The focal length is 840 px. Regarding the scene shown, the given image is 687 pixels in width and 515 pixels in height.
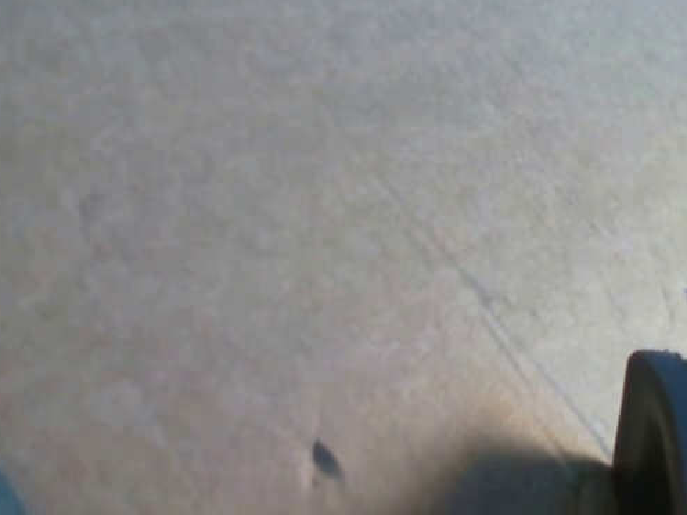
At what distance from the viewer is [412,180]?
13.8 cm

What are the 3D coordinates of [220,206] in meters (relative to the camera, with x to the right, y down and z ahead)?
(-0.017, -0.007, 0.113)

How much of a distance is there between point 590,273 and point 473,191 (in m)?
0.026

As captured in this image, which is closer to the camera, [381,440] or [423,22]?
[381,440]

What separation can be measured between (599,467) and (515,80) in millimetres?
87

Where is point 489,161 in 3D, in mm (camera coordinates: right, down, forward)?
(27, -18, 154)

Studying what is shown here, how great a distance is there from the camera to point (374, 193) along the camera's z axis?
0.131 metres

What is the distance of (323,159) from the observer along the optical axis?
129 mm

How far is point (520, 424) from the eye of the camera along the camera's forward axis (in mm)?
119

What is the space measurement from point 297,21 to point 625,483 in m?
0.091

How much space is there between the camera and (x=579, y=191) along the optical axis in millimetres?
164

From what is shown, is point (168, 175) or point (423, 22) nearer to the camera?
point (168, 175)

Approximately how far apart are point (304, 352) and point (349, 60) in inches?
2.47

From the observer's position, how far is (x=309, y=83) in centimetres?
13.8

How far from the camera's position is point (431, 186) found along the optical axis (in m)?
0.140

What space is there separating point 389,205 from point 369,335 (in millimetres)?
26

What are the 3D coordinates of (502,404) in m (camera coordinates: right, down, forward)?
(0.023, 0.021, 0.120)

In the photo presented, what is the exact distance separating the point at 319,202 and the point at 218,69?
0.026 meters

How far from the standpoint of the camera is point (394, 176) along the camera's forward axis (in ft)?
0.447

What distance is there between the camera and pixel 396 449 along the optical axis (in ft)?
0.348

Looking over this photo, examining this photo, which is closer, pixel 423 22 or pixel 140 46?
pixel 140 46
